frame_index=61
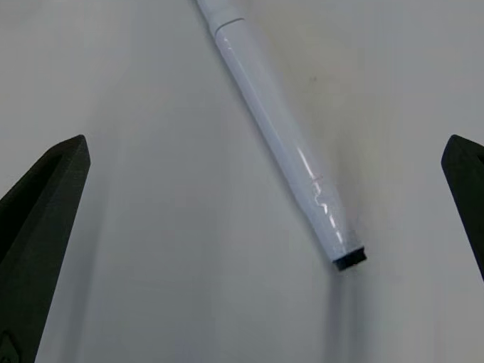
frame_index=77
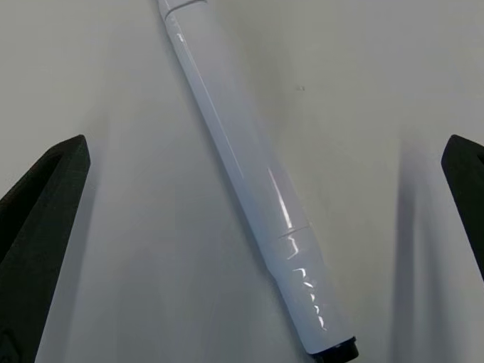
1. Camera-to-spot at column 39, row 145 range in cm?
15.4 cm.
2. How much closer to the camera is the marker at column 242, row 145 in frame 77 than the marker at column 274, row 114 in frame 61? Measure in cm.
6.5 cm.
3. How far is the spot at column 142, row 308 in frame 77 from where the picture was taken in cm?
14.2 cm.
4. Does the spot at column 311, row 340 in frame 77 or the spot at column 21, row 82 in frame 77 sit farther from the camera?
The spot at column 21, row 82 in frame 77.
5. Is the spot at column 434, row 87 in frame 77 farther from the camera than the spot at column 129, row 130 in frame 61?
No.
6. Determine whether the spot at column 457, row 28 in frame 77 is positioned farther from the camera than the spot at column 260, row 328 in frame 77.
Yes.
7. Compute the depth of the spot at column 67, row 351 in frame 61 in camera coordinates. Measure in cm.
18.0 cm.
